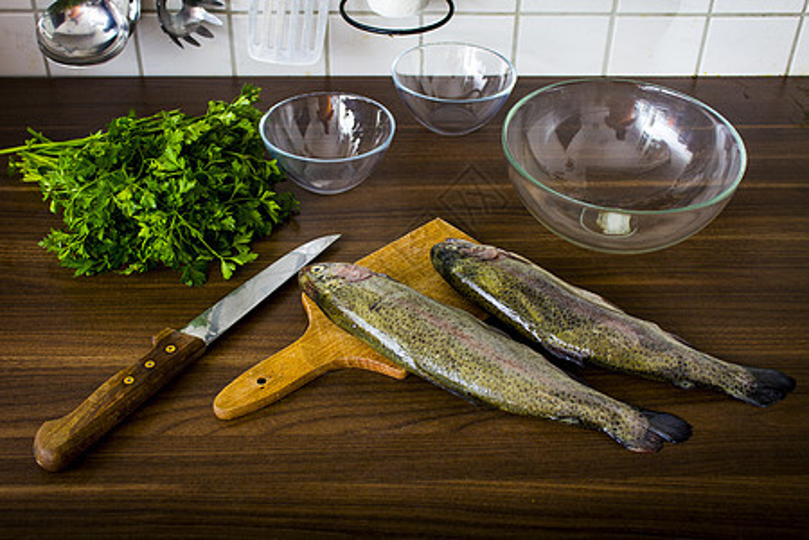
which nearer the wooden cutting board vs the glass bowl located at x=621, y=162:
wooden cutting board
camera depth of the kitchen knife (cm):
78.0
viewer distance to the point at x=419, y=267 (cm):
88.3
